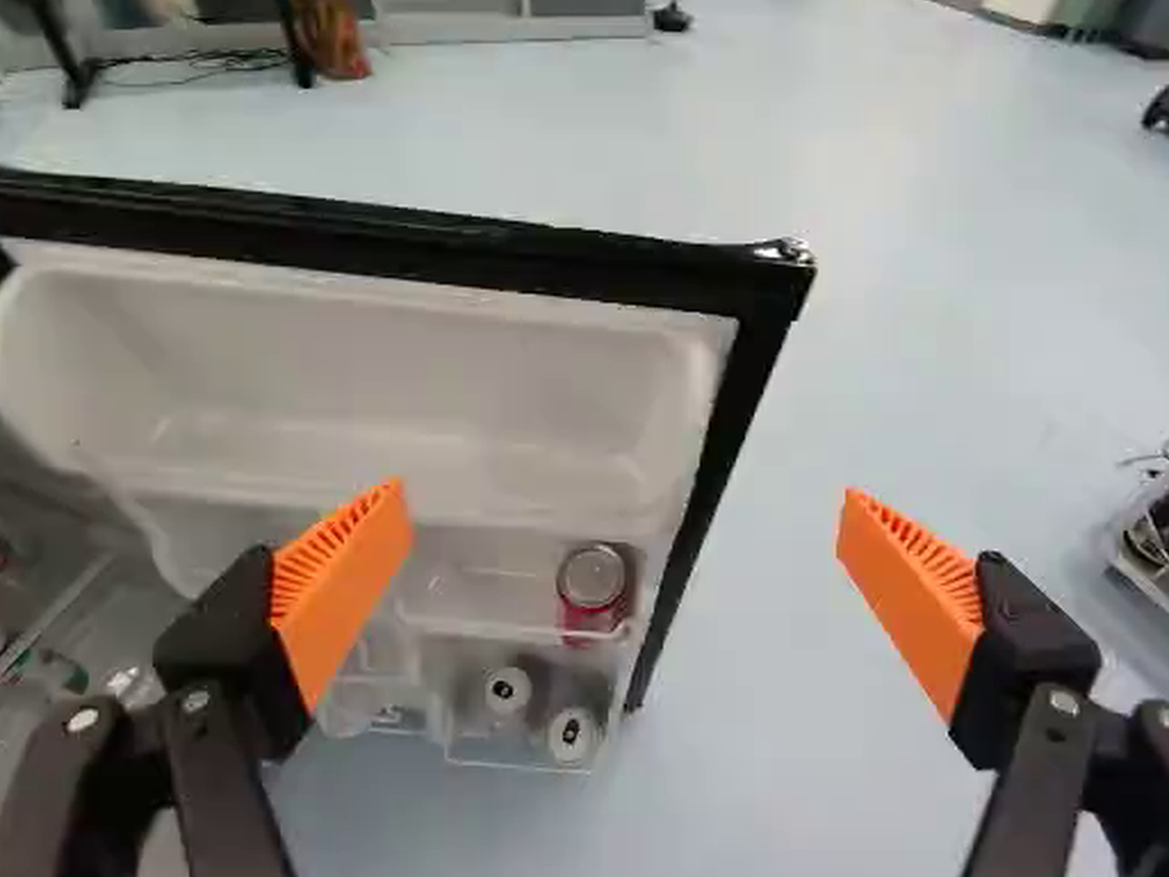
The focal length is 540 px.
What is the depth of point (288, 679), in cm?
11.5
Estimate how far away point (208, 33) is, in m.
2.66
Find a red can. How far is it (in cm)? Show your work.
Pixel: (595, 572)
Edge pixels: (559, 595), (627, 595)
Span in the image = 627 - 559 = 68 px
Real span: about 5.4 cm
Depth = focal length * real span / span in the image = 540 * 5.4 / 68 = 42.9 cm
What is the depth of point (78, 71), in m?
2.25
